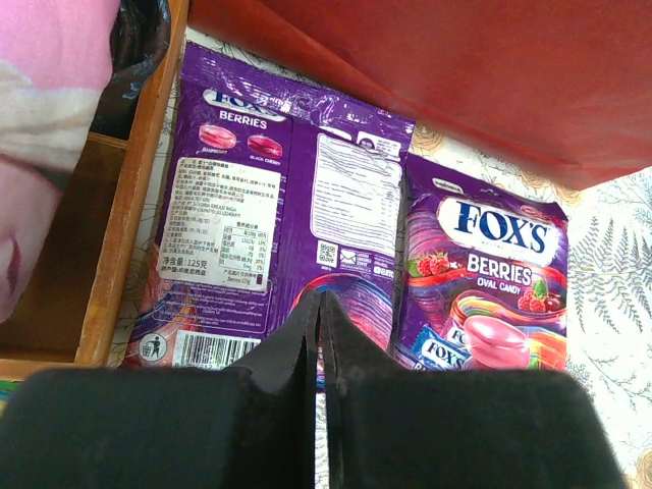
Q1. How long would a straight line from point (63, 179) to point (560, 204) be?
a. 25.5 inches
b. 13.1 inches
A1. b.

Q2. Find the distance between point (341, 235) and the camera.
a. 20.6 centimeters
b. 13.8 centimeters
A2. a.

